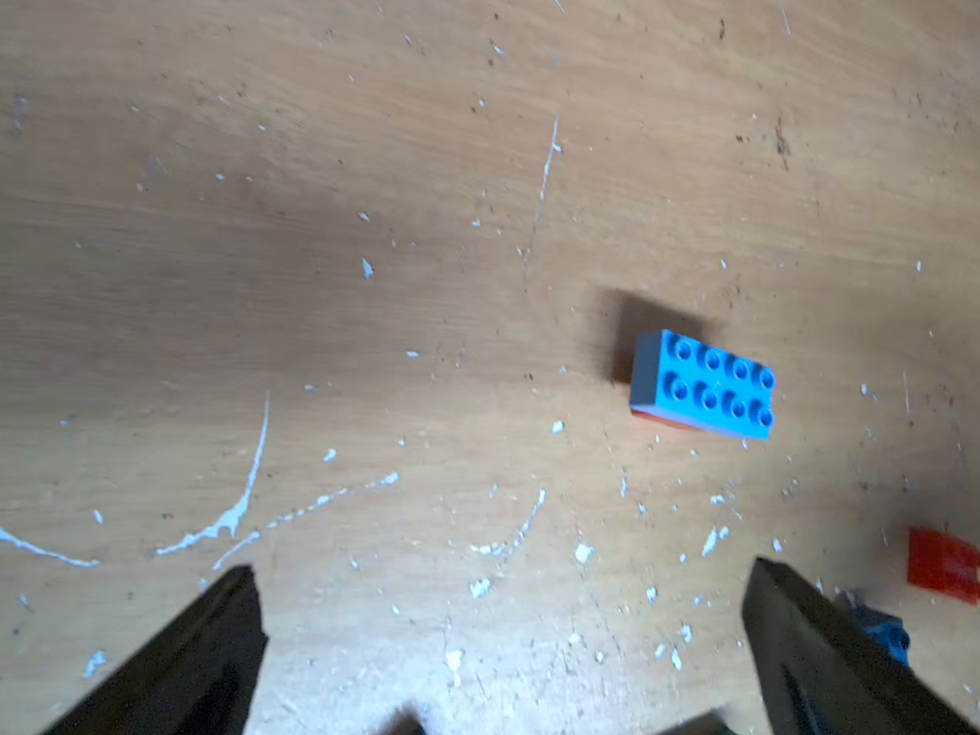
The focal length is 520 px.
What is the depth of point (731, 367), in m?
0.23
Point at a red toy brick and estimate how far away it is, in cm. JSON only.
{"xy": [946, 564], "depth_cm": 29.7}
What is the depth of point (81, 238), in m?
0.18
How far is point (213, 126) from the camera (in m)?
0.20
